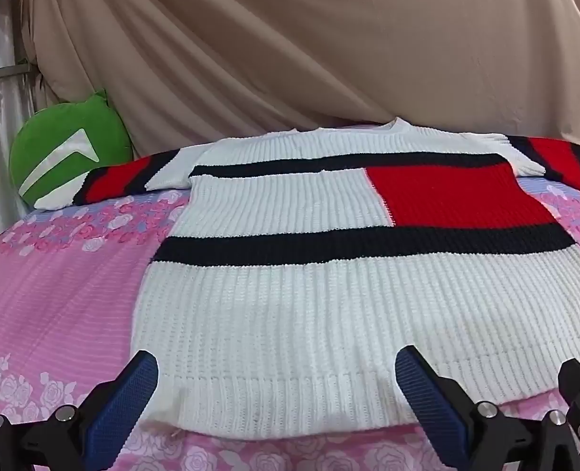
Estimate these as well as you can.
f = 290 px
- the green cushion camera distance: 53.6 cm
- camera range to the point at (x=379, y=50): 47.7 cm
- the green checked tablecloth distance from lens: No green checked tablecloth in view
